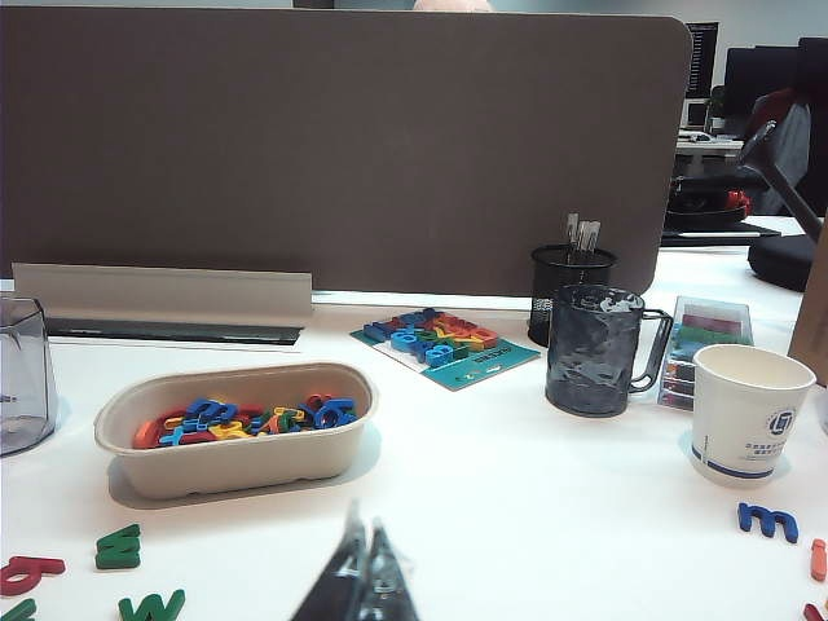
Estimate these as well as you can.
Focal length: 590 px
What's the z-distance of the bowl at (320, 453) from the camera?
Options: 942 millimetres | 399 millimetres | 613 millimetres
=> 399 millimetres
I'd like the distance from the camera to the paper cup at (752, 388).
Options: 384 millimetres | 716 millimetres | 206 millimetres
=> 384 millimetres
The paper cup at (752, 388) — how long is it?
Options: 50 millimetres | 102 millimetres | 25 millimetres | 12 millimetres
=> 102 millimetres
